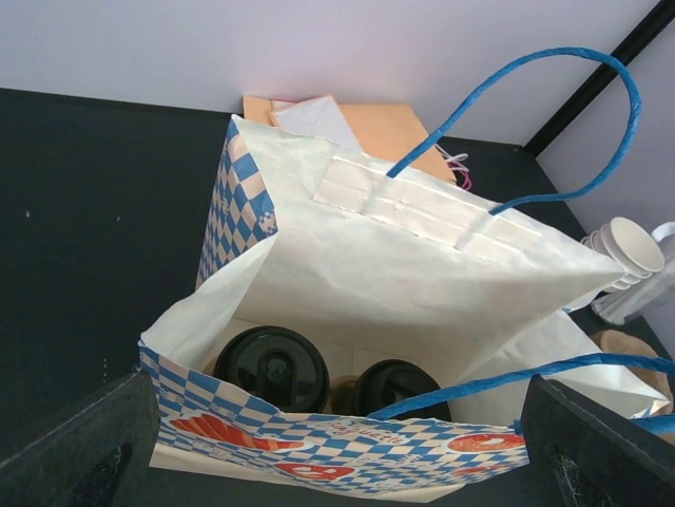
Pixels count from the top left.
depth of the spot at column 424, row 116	31.2 inches
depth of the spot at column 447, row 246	11.8 inches
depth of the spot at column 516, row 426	7.7 inches
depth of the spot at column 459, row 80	29.1 inches
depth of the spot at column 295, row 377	12.2 inches
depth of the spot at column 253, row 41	22.5 inches
